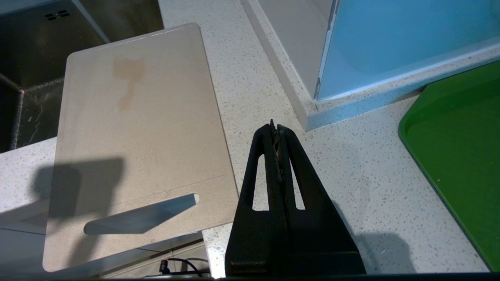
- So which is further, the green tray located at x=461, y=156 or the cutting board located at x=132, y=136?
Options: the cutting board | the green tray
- the cutting board
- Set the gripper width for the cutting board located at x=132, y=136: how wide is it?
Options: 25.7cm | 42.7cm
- 25.7cm
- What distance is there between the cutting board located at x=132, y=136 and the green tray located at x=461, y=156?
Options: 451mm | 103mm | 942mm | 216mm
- 451mm
